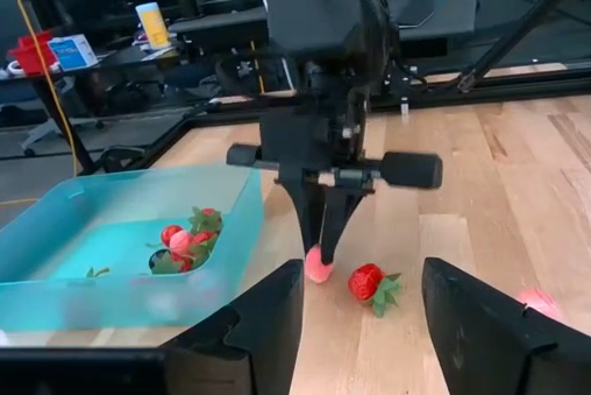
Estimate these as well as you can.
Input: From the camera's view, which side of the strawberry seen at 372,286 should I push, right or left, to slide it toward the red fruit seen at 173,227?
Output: right
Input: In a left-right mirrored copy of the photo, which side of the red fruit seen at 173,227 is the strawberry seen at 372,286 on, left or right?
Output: left
